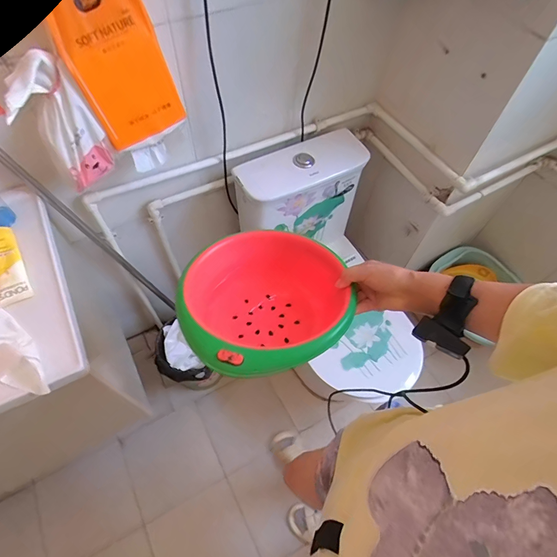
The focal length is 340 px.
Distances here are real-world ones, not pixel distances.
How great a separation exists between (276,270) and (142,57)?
0.460 m

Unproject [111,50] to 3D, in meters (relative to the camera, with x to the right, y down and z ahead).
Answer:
(-0.293, -0.399, 0.614)

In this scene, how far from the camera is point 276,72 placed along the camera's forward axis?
985mm

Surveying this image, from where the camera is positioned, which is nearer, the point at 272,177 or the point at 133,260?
the point at 272,177

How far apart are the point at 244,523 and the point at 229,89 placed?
57.01 inches

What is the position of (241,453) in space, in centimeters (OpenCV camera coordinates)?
(-13.7, 65.2, 124.8)

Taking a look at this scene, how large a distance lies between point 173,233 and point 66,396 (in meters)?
0.733

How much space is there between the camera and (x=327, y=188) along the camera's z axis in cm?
105.9

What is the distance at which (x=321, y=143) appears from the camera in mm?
1016

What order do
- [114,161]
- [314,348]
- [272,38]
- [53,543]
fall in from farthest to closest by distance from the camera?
1. [53,543]
2. [272,38]
3. [114,161]
4. [314,348]

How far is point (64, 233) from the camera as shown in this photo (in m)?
0.912

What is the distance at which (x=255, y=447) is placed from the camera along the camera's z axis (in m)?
1.250

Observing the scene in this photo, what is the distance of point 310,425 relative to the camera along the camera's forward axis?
1.316 metres

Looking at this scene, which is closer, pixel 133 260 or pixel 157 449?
pixel 133 260

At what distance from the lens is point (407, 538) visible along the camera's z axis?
0.245 meters

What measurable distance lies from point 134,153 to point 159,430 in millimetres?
1019

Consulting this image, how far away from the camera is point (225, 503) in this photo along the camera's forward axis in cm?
117.7

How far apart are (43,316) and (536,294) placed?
74.5cm

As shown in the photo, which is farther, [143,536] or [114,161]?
[143,536]

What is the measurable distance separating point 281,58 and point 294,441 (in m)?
1.210

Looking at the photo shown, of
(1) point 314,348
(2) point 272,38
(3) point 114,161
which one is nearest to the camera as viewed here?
(1) point 314,348

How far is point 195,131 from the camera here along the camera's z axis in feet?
2.916

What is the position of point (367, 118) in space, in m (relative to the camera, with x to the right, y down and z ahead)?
(0.300, -0.542, 1.208)
